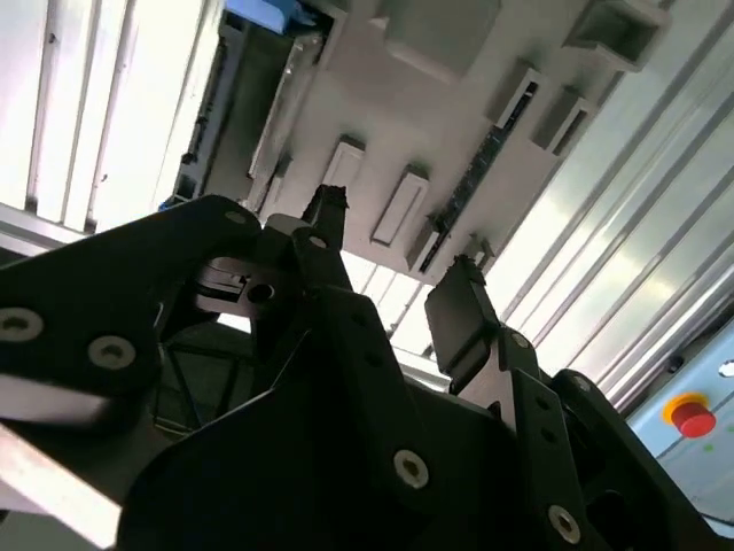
Question: Determine whether the red stop button at (690, 417) or the spot at (432, 138) is closer to the camera.
Answer: The spot at (432, 138) is the nearer one.

Question: Determine whether the spot at (630, 395) or the spot at (76, 25) is closer to the camera.
Answer: The spot at (76, 25) is the nearer one.

Question: Determine whether the spot at (264, 106) or the spot at (422, 371) is closer to the camera.
Answer: The spot at (264, 106) is the nearer one.

Question: Determine whether the spot at (332, 36) or the spot at (687, 168) is closer to the camera.
Answer: The spot at (332, 36) is the nearer one.

Question: how far between the red stop button at (690, 417) and the spot at (687, 168)
Answer: Just about 7.9 in.

